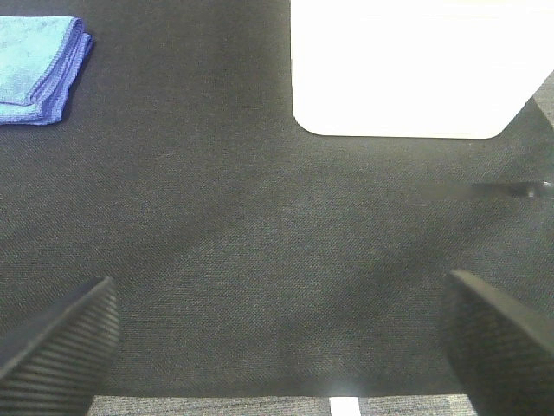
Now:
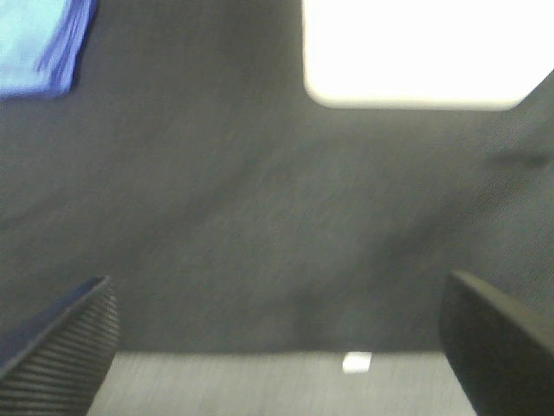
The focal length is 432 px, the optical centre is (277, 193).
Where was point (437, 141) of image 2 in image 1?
[421, 174]
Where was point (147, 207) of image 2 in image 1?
[130, 235]
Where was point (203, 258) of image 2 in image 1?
[186, 287]
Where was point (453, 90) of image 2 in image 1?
[434, 126]
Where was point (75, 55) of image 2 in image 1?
[68, 90]
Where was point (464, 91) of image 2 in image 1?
[444, 126]
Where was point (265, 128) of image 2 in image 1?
[252, 160]
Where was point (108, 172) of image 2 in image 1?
[92, 200]
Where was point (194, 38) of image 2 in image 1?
[185, 77]
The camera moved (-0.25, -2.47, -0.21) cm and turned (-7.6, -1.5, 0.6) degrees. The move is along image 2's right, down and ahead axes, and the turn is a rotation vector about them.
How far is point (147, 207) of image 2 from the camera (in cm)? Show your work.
Match in image 1: (130, 235)
Lens distortion: small
With the camera's turn undone = (130, 235) rotated by (7.6, 1.5, -0.6) degrees = (143, 179)
Shift in y = 179 - 207 = -28 px
Pixels from centre = 179 - 193 = -14 px
Depth = (focal length * move down - pixels from centre * move ahead) / shift = (432 * (-2.47) - (-14) * (-0.21)) / (-28) = (-1067.04 - 2.94) / (-28) = -1069.98 / (-28) = 38.2 cm
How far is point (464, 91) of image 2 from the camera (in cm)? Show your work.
Match in image 1: (444, 126)
Lens distortion: small
With the camera's turn undone = (444, 126) rotated by (7.6, 1.5, -0.6) degrees = (461, 63)
Shift in y = 63 - 91 = -28 px
Pixels from centre = 63 - 193 = -130 px
Depth = (focal length * move down - pixels from centre * move ahead) / shift = (432 * (-2.47) - (-130) * (-0.21)) / (-28) = (-1067.04 - 27.3) / (-28) = -1094.34 / (-28) = 39.1 cm
